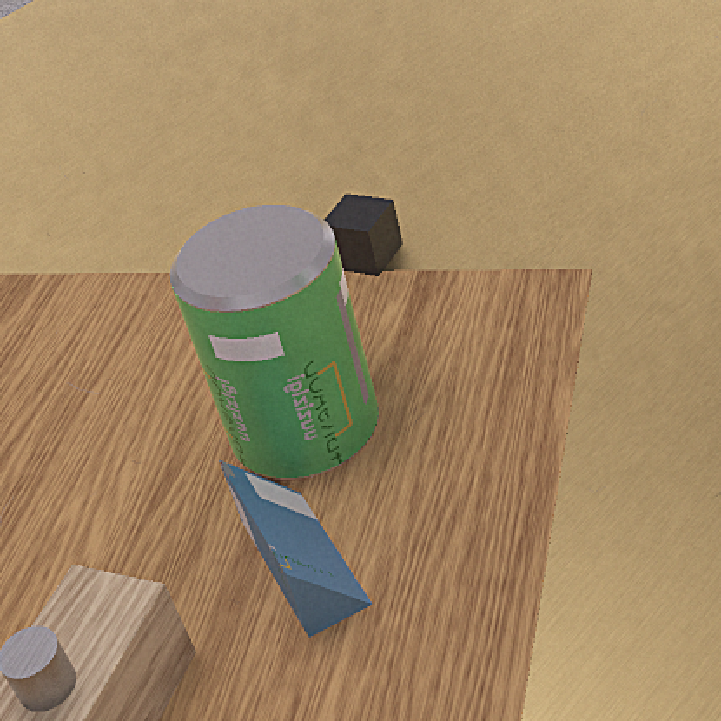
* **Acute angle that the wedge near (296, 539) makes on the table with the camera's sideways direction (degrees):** 64
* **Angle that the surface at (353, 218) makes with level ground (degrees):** 0
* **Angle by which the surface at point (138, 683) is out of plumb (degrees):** 0
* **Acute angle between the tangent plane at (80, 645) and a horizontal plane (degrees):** 0
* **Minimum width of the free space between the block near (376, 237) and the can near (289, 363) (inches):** 3.2
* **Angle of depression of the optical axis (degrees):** 40
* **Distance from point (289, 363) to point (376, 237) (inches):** 6.5
